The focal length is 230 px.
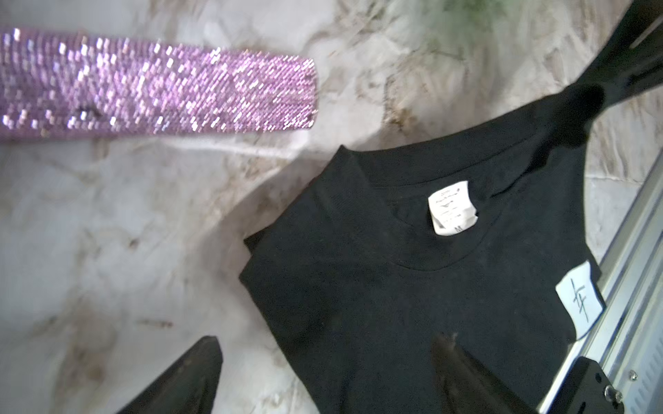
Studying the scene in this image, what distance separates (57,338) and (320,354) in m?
0.130

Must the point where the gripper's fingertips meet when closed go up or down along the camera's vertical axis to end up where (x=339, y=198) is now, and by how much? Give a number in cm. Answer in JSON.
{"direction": "up", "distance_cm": 5.8}

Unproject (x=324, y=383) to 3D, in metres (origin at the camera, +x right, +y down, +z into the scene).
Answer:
(-0.002, 0.087, 0.126)

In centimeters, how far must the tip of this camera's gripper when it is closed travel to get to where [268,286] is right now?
4.7

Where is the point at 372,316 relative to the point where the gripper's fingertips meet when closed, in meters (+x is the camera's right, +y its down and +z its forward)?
(0.026, 0.007, 0.043)

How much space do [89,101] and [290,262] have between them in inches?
4.42

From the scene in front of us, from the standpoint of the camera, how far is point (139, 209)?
12.6 centimetres

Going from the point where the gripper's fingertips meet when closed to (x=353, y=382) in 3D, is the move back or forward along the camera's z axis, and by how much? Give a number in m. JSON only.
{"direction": "forward", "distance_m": 0.036}

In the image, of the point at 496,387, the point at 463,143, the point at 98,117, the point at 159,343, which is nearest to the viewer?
the point at 496,387

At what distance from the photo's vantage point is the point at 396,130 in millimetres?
178

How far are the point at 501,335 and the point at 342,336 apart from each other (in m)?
0.133

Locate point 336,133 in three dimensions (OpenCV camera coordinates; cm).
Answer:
(0.6, -5.2, 16.2)

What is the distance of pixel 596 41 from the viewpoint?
265 mm

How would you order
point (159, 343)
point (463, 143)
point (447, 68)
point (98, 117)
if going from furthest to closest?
1. point (447, 68)
2. point (463, 143)
3. point (159, 343)
4. point (98, 117)

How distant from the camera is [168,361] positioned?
0.125m

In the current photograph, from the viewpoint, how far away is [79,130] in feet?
0.342

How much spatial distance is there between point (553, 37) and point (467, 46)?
12.3 cm

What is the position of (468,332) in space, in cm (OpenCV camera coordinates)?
(10.0, 8.0, 16.5)

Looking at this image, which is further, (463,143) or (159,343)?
(463,143)

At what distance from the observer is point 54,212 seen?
0.115 m

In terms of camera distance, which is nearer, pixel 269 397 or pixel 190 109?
pixel 190 109

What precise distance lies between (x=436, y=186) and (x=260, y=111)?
0.120 metres

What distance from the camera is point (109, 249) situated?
12.1 centimetres

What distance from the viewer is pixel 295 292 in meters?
0.127

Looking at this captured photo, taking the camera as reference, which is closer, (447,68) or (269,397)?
(269,397)

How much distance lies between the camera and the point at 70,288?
0.115 m

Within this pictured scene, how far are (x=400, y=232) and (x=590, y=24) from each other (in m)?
0.349
